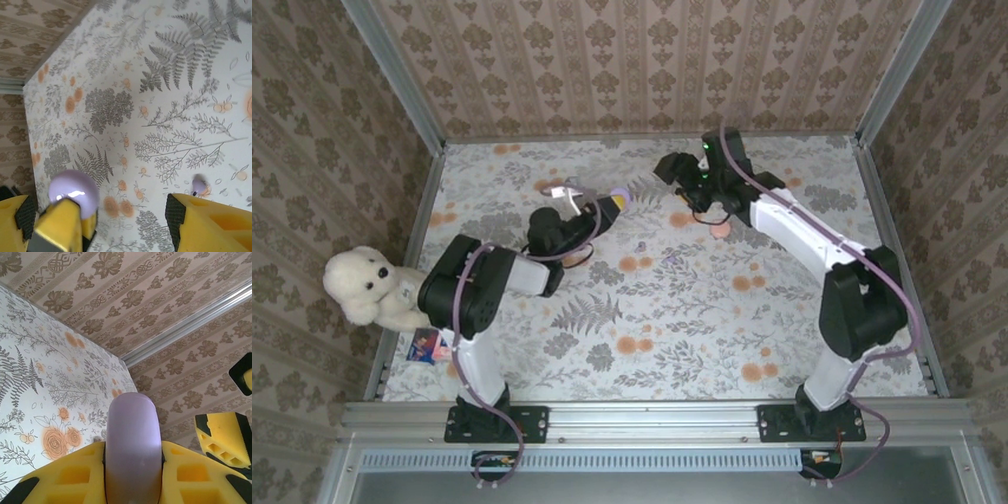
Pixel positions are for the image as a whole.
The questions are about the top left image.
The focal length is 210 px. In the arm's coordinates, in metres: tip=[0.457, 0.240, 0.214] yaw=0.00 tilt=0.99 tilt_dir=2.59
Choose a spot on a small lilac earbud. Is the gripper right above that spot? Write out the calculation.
Small lilac earbud: pixel (199, 184)
Where the gripper would land: (246, 158)
Offset right in the image ≈ -0.047 m
Offset up in the image ≈ -0.035 m
Image right, in the arm's axes = (cos(yaw), sin(yaw)) = (cos(0.00), sin(0.00)) = (1.000, 0.000)
Image up, in the arm's axes = (-sin(yaw), cos(yaw)) = (0.000, 1.000)
Move = offset right × image right + offset up × image up = -0.047 × (1.000, 0.000) + (-0.035) × (0.000, 1.000) = (-0.047, -0.035) m
New position = tip + move = (0.457, 0.240) + (-0.047, -0.035) = (0.410, 0.205) m
Length of the move = √((-0.047)² + (-0.035)²) = 0.059 m
Lined up (within 0.02 m)? 0.059 ≥ 0.02, so no
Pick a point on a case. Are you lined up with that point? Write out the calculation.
Case: pixel (74, 192)
Where the gripper would land: (246, 158)
Offset right in the image ≈ -0.079 m
Offset up in the image ≈ -0.019 m
Image right, in the arm's axes = (cos(yaw), sin(yaw)) = (cos(0.00), sin(0.00)) = (1.000, 0.000)
Image up, in the arm's axes = (-sin(yaw), cos(yaw)) = (0.000, 1.000)
Move = offset right × image right + offset up × image up = -0.079 × (1.000, 0.000) + (-0.019) × (0.000, 1.000) = (-0.079, -0.019) m
New position = tip + move = (0.457, 0.240) + (-0.079, -0.019) = (0.378, 0.221) m
Length of the move = √((-0.079)² + (-0.019)²) = 0.081 m
Lined up (within 0.02 m)? 0.081 ≥ 0.02, so no
